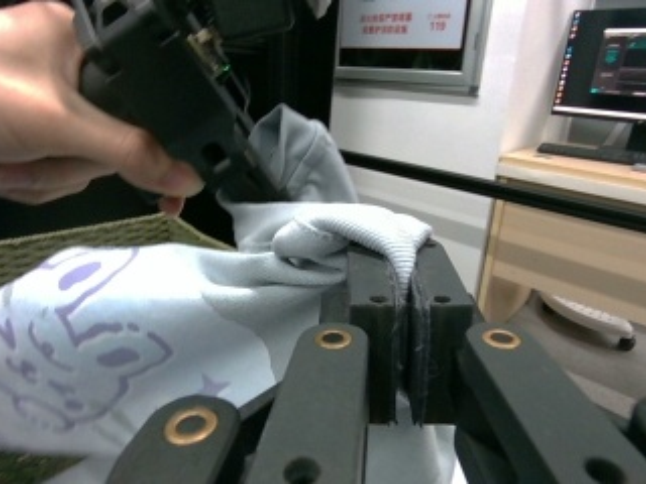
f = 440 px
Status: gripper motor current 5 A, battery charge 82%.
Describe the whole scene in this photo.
A black gripper pinches a piece of light-coloured fabric with a printed design, while a hand at the upper left holds another black device by the cloth. A woven basket sits behind the fabric on the left. In the background are a white wall with a framed sign and a desk with a monitor and keyboard.
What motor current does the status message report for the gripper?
The reported gripper motor current is 5 A.
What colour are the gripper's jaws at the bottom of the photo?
Black or dark grey
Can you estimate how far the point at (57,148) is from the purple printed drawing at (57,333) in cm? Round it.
Straight line: 7 centimeters.
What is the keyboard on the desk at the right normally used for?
It is normally used for typing text and commands into a computer.
